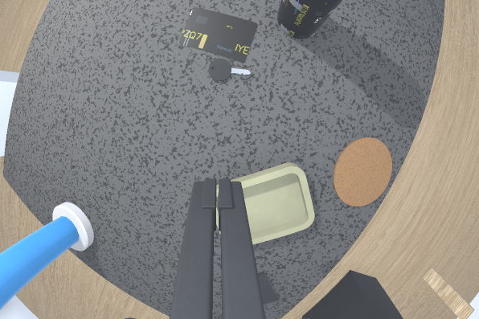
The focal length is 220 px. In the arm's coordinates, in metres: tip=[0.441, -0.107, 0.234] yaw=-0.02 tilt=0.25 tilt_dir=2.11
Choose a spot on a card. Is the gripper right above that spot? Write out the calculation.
Card: pixel (219, 34)
Going straight down, the gripper lands at: (233, 148)
Offset right in the picture: about -0.020 m
Offset up in the picture: about 0.138 m
Picture right, in the arm's axes = (cos(yaw), sin(yaw)) = (cos(-0.02), sin(-0.02)) = (1.000, -0.020)
Picture up, in the arm's axes = (-sin(yaw), cos(yaw)) = (0.020, 1.000)
Move = offset right * picture right + offset up * picture up = -0.020 * (1.000, -0.020) + 0.138 * (0.020, 1.000) = (-0.017, 0.138) m
New position = tip + move = (0.441, -0.107) + (-0.017, 0.138) = (0.424, 0.031) m
Distance to move = sqrt((-0.017)^2 + 0.138^2) = 0.139 m
Lined up (within 0.02 m)? 0.139 >= 0.02, so no
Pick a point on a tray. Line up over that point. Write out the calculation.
Tray: pixel (276, 202)
Going straight down, the gripper lands at: (233, 148)
Offset right in the picture: about 0.053 m
Offset up in the picture: about -0.065 m
Picture right, in the arm's axes = (cos(yaw), sin(yaw)) = (cos(-0.02), sin(-0.02)) = (1.000, -0.020)
Picture up, in the arm's axes = (-sin(yaw), cos(yaw)) = (0.020, 1.000)
Move = offset right * picture right + offset up * picture up = 0.053 * (1.000, -0.020) + (-0.065) * (0.020, 1.000) = (0.052, -0.066) m
New position = tip + move = (0.441, -0.107) + (0.052, -0.066) = (0.493, -0.173) m
Distance to move = sqrt(0.052^2 + (-0.066)^2) = 0.084 m
Lined up before the move (within 0.02 m)? 0.084 >= 0.02, so no
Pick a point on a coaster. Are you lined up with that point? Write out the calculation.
Coaster: pixel (362, 171)
Going straight down, the gripper lands at: (233, 148)
Offset right in the picture: about 0.167 m
Offset up in the picture: about -0.028 m
Picture right, in the arm's axes = (cos(yaw), sin(yaw)) = (cos(-0.02), sin(-0.02)) = (1.000, -0.020)
Picture up, in the arm's axes = (-sin(yaw), cos(yaw)) = (0.020, 1.000)
Move = offset right * picture right + offset up * picture up = 0.167 * (1.000, -0.020) + (-0.028) * (0.020, 1.000) = (0.166, -0.031) m
New position = tip + move = (0.441, -0.107) + (0.166, -0.031) = (0.607, -0.138) m
Distance to move = sqrt(0.166^2 + (-0.031)^2) = 0.169 m
Lined up (within 0.02 m)? 0.169 >= 0.02, so no
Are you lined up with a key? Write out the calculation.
Key: pixel (223, 70)
Going straight down, the gripper lands at: (233, 148)
Offset right in the picture: about -0.013 m
Offset up in the picture: about 0.092 m
Picture right, in the arm's axes = (cos(yaw), sin(yaw)) = (cos(-0.02), sin(-0.02)) = (1.000, -0.020)
Picture up, in the arm's axes = (-sin(yaw), cos(yaw)) = (0.020, 1.000)
Move = offset right * picture right + offset up * picture up = -0.013 * (1.000, -0.020) + 0.092 * (0.020, 1.000) = (-0.011, 0.092) m
New position = tip + move = (0.441, -0.107) + (-0.011, 0.092) = (0.430, -0.015) m
Distance to move = sqrt((-0.011)^2 + 0.092^2) = 0.093 m
Lined up (within 0.02 m)? 0.093 >= 0.02, so no
